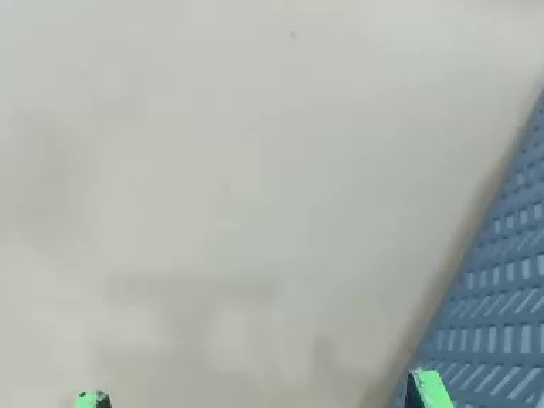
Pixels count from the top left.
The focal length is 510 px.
Question: The point at (207, 119) nearer to the lens than the point at (448, 367)?
a) No
b) Yes
Answer: a

Question: Please tell me the depth of the point at (41, 2) as seen from the camera.
a) 13.0 centimeters
b) 54.4 centimeters
c) 26.5 centimeters
Answer: c

Question: Check: the point at (371, 340) nearer than 40 centimeters to camera?
a) Yes
b) No
Answer: a

Question: Find the distance between the point at (274, 118) and the camera.
a) 5.9 centimeters
b) 27.2 centimeters
c) 12.7 centimeters
d) 2.7 centimeters
Answer: b

Question: If I'm looking through this camera, how far away is the point at (258, 255)?
a) 25.4 centimeters
b) 16.9 centimeters
Answer: a

Question: What's the z-distance of the point at (367, 88) from the camera?
a) 81.5 centimeters
b) 137.5 centimeters
c) 28.6 centimeters
d) 48.3 centimeters
Answer: c

Question: The point at (448, 367) and the point at (258, 255): distance?
a) 5.2 centimeters
b) 10.6 centimeters
c) 21.2 centimeters
Answer: b

